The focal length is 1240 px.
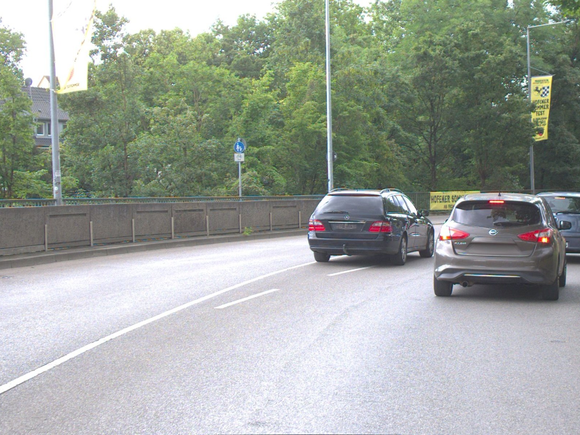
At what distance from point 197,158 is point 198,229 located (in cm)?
1703

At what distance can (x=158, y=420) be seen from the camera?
8299mm

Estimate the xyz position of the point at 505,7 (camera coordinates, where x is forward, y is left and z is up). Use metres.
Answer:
(73.91, -12.86, 12.47)

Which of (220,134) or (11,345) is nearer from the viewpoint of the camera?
(11,345)

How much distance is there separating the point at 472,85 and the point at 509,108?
7.76ft

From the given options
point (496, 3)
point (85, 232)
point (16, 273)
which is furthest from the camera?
point (496, 3)

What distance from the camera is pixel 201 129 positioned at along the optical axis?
4777cm

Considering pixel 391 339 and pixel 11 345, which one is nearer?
pixel 11 345

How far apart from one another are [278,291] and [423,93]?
155 feet

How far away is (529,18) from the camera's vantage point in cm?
7521

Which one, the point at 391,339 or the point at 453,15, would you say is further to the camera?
the point at 453,15

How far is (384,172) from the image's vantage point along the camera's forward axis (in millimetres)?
59475

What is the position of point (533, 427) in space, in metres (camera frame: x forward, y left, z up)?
(8.48, -1.67, -1.42)

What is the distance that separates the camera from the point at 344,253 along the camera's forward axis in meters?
23.3

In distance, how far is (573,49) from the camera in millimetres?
75776

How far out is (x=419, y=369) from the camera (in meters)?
11.0

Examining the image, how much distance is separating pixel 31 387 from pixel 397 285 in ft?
36.2

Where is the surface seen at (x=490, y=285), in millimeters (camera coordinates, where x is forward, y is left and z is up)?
(17922, -2897, -980)

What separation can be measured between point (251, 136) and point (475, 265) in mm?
35955

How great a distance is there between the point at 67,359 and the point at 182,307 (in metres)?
4.92

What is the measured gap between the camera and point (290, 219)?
37.0m

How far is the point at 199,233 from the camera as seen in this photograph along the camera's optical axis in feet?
103

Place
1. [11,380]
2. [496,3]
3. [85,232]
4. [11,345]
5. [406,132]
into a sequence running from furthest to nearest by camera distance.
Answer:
[496,3] > [406,132] > [85,232] > [11,345] > [11,380]
